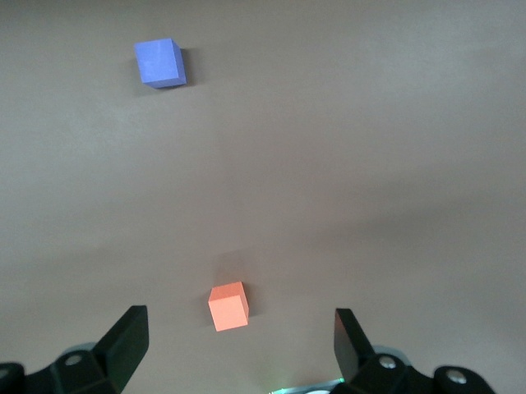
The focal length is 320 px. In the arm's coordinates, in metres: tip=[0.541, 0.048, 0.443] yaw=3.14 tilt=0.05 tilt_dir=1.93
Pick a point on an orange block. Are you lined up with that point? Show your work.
Orange block: at (227, 301)
Going straight down, the gripper lands at: (252, 191)
Offset right in the image ≈ -0.051 m
Offset up in the image ≈ -0.198 m
Image right, in the arm's axes = (cos(yaw), sin(yaw)) = (cos(3.14), sin(3.14)) = (-1.000, 0.002)
Image up, in the arm's axes = (-sin(yaw), cos(yaw)) = (-0.002, -1.000)
Move = offset right * image right + offset up * image up = -0.051 * (-1.000, 0.002) + (-0.198) * (-0.002, -1.000) = (0.051, 0.198) m
New position = tip + move = (0.541, 0.048) + (0.051, 0.198) = (0.592, 0.246) m
Distance to move = sqrt(0.051^2 + 0.198^2) = 0.204 m
Lined up (within 0.02 m)? 0.204 >= 0.02, so no
